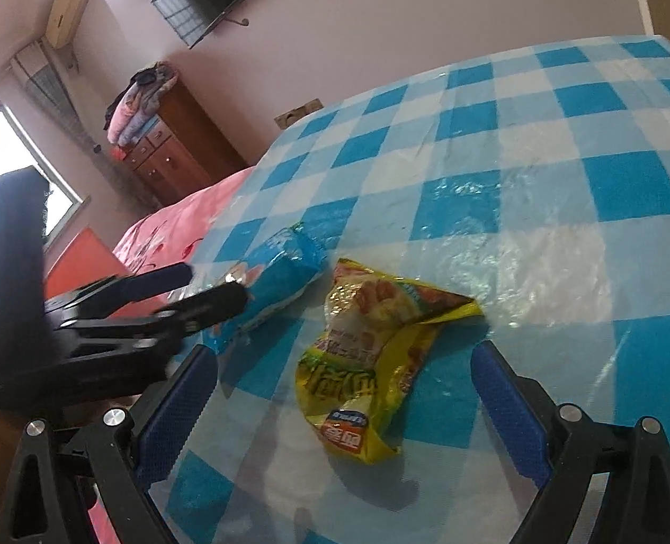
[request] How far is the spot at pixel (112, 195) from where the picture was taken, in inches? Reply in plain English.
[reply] The camera is separated from the spot at pixel (112, 195) by 92 inches.
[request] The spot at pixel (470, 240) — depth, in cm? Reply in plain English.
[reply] The spot at pixel (470, 240) has a depth from the camera of 17 centimeters.
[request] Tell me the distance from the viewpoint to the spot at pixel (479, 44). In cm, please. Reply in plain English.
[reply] Relative to the camera, the spot at pixel (479, 44) sits at a depth of 98 centimeters.
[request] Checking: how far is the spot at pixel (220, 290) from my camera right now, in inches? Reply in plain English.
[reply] The distance from the camera to the spot at pixel (220, 290) is 6 inches.
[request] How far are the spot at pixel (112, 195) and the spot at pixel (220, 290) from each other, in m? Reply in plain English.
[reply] From the spot at pixel (112, 195) to the spot at pixel (220, 290) it is 2.98 meters.
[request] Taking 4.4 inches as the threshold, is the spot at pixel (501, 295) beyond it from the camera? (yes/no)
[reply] Yes.
